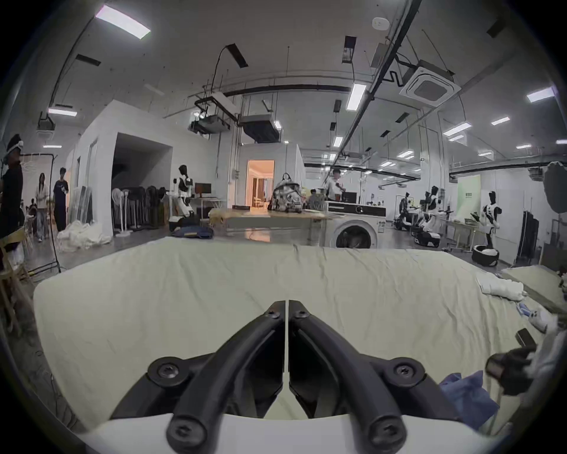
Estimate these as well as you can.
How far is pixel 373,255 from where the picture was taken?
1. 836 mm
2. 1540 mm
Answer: 1.
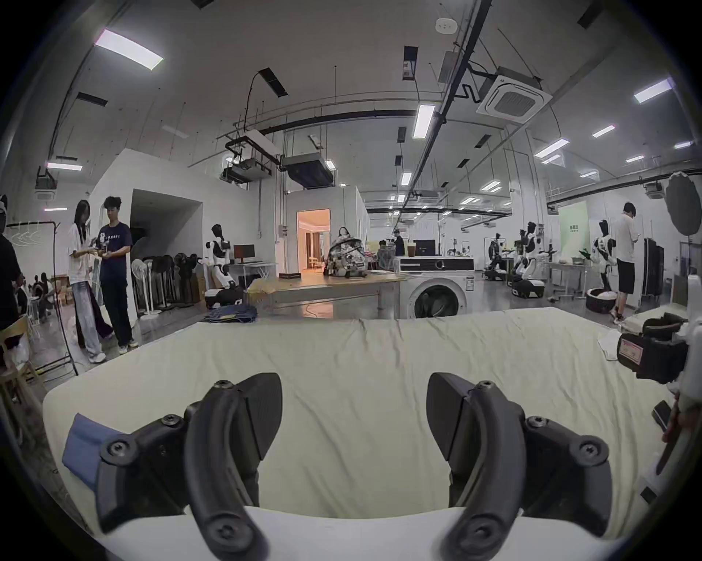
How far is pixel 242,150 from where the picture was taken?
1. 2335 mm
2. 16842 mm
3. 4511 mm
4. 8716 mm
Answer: 3.
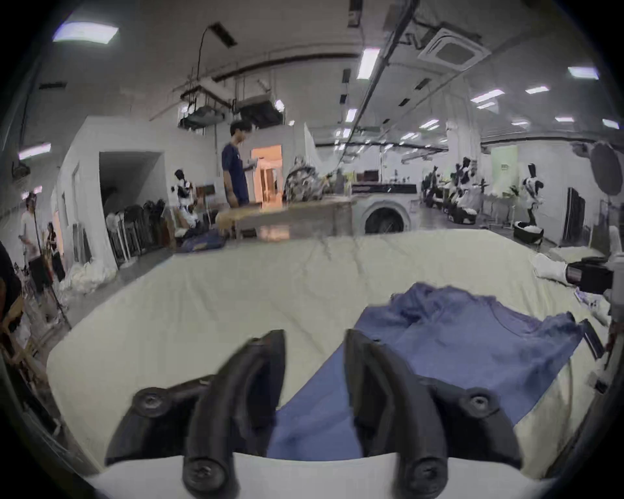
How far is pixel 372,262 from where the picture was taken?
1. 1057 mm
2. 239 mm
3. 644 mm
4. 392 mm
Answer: 3.
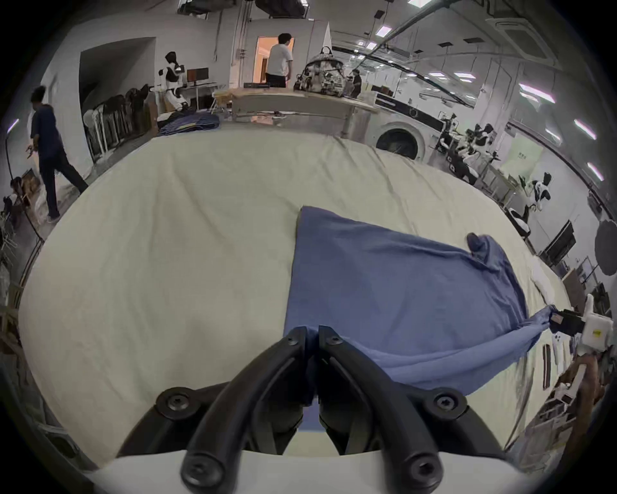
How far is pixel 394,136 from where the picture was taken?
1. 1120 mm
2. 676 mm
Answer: 1.
